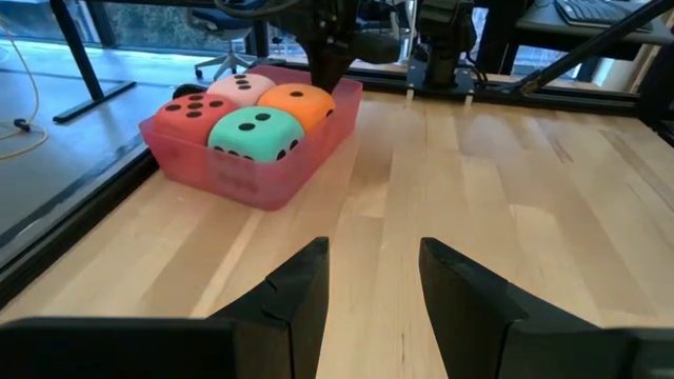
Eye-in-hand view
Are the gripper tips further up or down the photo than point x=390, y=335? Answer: The gripper tips are further up in the photo.
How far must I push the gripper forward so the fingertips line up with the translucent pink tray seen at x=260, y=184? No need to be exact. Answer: Around 228mm to go.
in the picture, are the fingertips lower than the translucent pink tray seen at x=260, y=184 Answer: Yes.
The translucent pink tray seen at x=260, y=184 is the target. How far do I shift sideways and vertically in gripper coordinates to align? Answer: It's 91mm to the left and 54mm down.
